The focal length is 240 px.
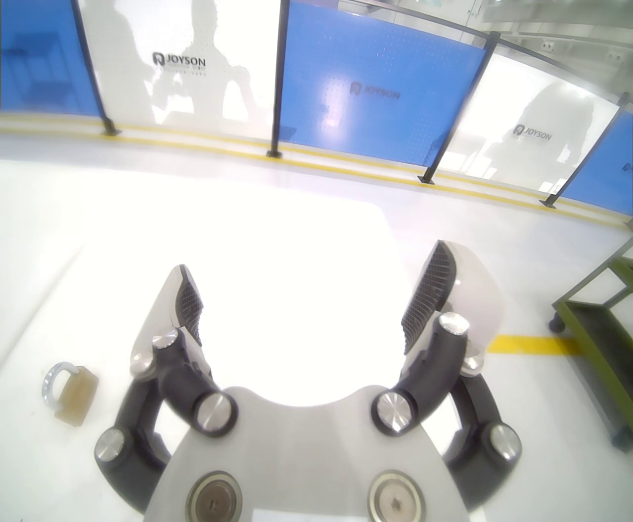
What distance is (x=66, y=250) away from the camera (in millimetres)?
330

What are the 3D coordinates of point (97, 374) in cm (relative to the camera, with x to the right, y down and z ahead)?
(-22.4, 12.6, 23.0)

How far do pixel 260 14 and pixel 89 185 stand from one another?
5.853ft

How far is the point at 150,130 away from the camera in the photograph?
2008mm

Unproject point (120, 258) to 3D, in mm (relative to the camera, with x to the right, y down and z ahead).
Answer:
(-284, 10, 337)

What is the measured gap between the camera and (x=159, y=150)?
1.87m

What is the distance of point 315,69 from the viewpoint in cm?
169.1

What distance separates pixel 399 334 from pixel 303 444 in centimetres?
30.0

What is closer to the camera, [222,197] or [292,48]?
[222,197]

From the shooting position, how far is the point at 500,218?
6.593ft

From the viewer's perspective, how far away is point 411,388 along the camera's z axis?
6.6 cm

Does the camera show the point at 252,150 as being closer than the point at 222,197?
No

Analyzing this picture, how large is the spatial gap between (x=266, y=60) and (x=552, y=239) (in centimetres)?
271.1

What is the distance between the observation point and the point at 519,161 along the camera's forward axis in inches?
84.63

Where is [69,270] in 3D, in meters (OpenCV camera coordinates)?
(-0.338, 0.025, 0.308)

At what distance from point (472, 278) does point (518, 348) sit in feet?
4.61

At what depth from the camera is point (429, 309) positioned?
0.09m

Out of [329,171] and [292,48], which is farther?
[329,171]

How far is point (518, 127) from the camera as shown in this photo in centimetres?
193.2

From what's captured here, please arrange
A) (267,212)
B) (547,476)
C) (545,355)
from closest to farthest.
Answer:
(267,212)
(547,476)
(545,355)

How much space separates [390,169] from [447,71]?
0.85 m

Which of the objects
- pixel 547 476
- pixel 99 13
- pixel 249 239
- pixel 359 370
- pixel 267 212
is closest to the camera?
pixel 359 370

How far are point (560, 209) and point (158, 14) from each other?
403.2cm
